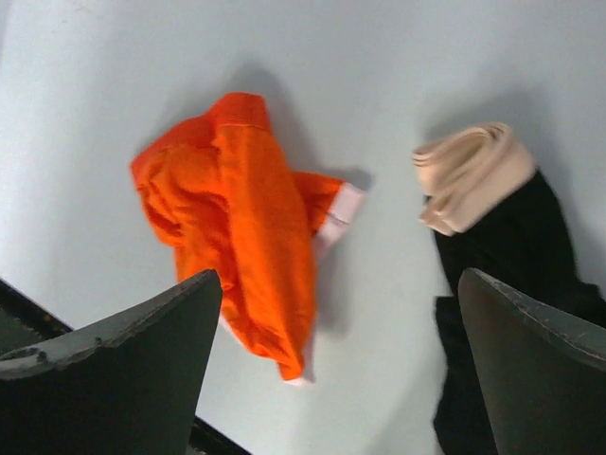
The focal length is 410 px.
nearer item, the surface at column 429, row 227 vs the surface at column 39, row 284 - The surface at column 429, row 227.
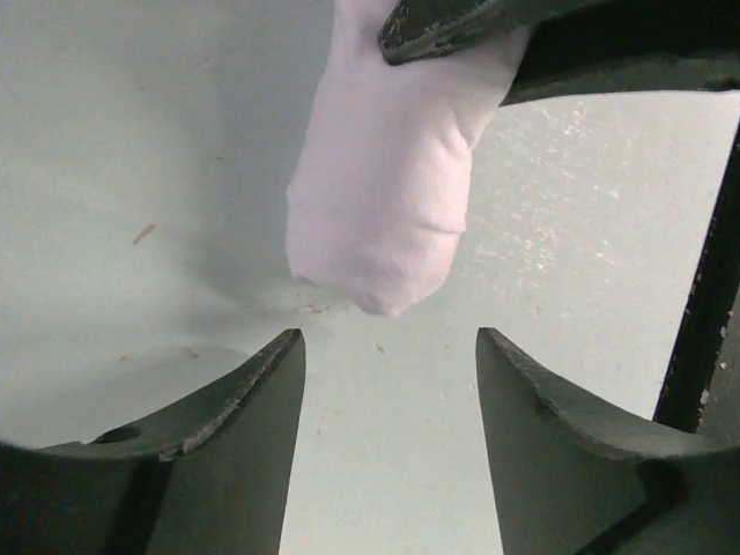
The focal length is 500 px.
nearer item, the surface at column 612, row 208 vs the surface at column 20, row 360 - The surface at column 20, row 360.
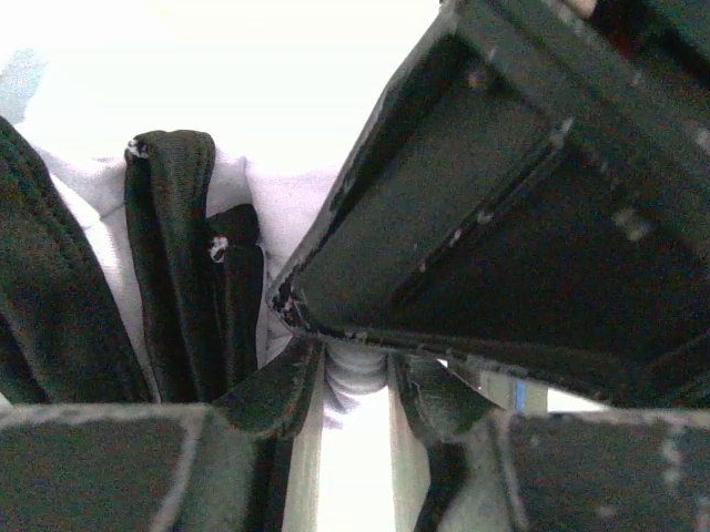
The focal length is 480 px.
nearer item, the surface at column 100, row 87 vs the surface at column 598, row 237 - The surface at column 598, row 237.
